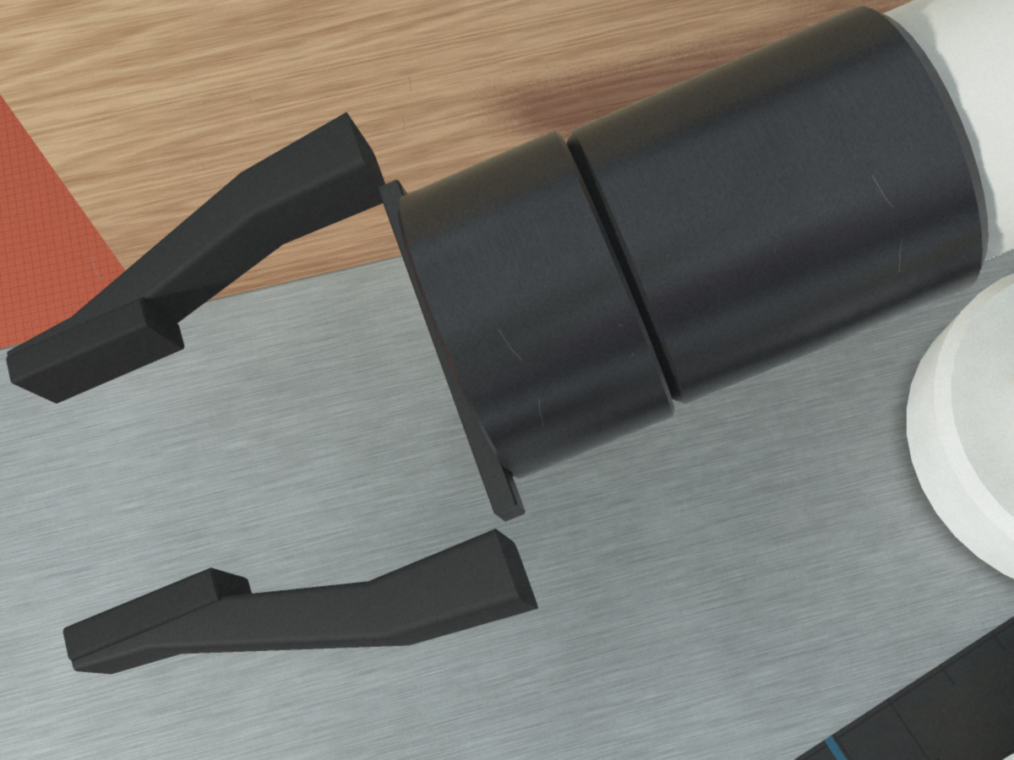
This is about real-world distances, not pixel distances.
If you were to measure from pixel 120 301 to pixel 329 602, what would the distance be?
0.101 m

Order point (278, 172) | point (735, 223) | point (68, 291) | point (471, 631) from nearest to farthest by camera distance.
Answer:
point (735, 223), point (278, 172), point (471, 631), point (68, 291)

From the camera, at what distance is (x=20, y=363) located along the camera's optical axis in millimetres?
300

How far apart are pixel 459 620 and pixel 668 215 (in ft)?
0.333

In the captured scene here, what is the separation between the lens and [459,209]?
25.8 centimetres

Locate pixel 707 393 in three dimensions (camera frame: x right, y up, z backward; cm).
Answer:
(4.8, -0.3, -27.5)

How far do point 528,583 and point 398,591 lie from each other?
0.033 m

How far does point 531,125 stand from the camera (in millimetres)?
751

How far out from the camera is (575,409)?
0.257m

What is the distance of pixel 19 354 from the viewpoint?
0.987ft

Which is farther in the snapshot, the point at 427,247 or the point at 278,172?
the point at 278,172

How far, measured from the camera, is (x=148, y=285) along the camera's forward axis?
299 millimetres

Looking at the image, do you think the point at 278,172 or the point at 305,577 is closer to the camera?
the point at 278,172

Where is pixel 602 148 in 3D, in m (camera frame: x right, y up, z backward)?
(0.021, 0.052, -0.257)

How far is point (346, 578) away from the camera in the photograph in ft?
1.253

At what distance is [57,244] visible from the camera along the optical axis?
1.151m

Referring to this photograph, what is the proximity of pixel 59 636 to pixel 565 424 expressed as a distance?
21.1 cm

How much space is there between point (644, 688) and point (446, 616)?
136mm

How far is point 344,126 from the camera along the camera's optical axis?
0.298 m

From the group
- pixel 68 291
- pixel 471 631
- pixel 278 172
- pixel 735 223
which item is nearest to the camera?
pixel 735 223

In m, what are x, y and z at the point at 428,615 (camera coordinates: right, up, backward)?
(-0.018, -0.053, -0.257)

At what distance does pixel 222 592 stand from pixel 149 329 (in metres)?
0.073

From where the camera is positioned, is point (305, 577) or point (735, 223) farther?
point (305, 577)
